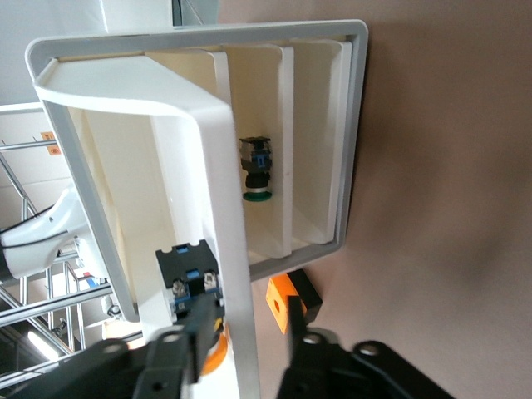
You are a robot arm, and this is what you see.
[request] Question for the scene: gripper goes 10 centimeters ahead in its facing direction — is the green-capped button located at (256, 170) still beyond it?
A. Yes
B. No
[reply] A.
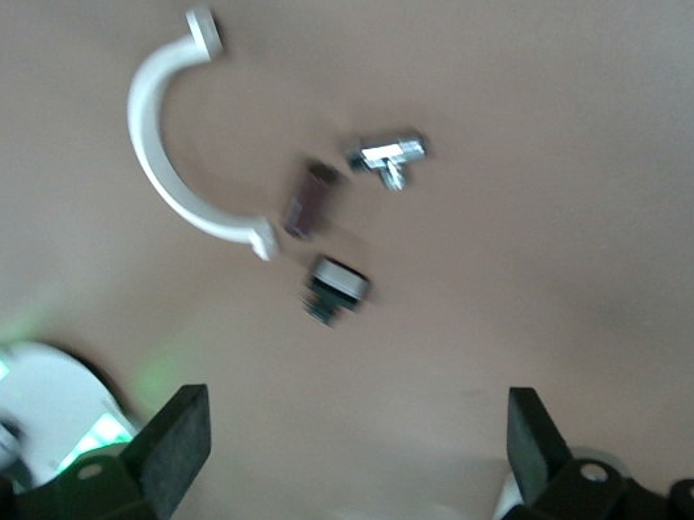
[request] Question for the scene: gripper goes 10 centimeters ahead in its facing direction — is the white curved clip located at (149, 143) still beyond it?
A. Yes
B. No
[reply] A.
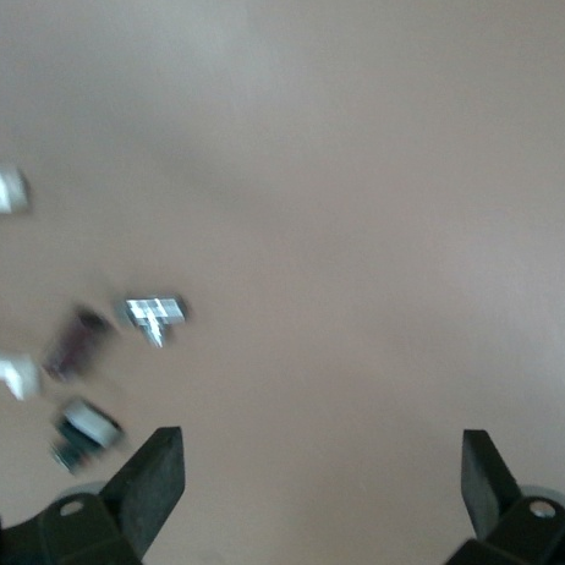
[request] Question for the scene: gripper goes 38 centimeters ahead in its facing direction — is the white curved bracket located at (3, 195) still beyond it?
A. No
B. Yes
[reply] A.
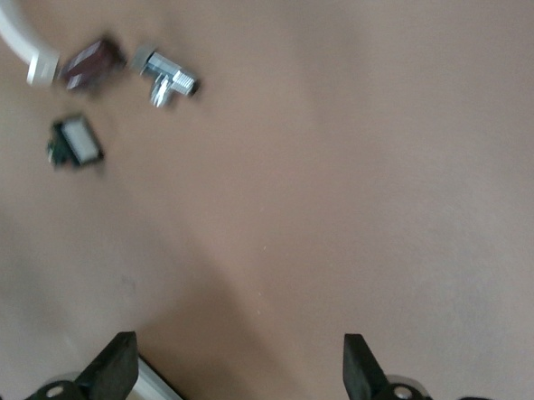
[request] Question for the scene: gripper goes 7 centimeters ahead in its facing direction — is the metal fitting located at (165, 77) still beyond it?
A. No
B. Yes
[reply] B.
